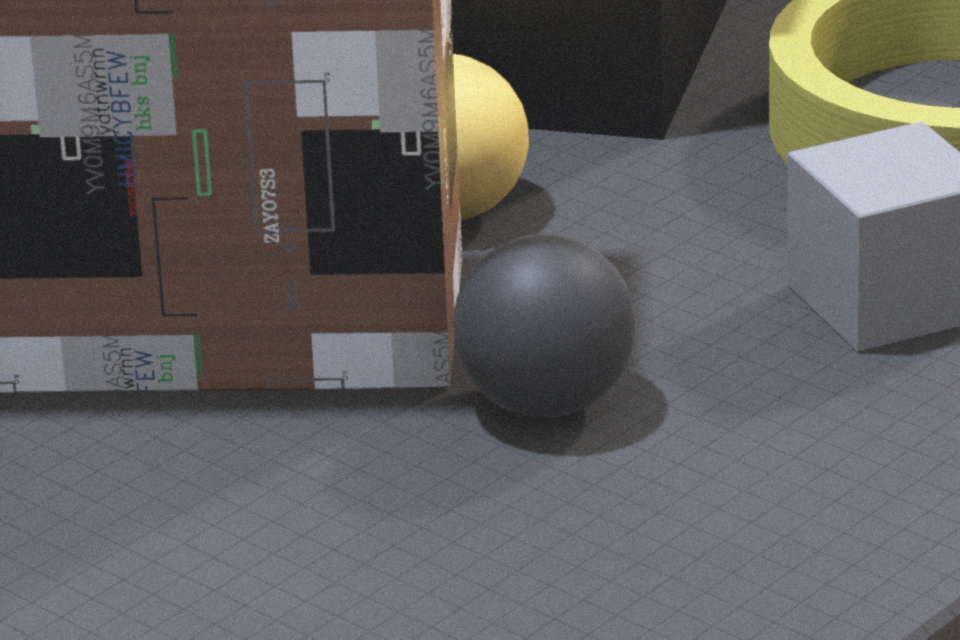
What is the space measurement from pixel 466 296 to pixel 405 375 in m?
0.033

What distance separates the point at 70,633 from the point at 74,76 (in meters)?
0.123

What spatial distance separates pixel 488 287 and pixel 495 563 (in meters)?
0.065

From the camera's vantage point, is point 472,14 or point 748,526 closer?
point 748,526

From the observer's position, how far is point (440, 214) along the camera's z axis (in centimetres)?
85.3

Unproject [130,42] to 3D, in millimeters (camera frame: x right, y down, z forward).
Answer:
(-74, -59, 836)

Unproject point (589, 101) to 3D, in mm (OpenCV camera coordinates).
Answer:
(27, -54, 977)

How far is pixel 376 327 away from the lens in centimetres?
86.8

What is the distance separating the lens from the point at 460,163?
91.9 cm

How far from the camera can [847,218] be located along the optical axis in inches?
34.29

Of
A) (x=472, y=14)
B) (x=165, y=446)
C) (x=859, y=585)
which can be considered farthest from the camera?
(x=472, y=14)

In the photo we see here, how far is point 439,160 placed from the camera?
0.847 metres

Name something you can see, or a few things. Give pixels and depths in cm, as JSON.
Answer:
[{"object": "ball", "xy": [544, 325], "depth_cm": 83.8}]

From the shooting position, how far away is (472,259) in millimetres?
927

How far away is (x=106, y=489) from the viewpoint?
0.843 metres

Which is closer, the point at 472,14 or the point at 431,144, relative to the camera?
the point at 431,144

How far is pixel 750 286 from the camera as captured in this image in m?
0.911

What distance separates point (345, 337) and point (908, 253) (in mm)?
126
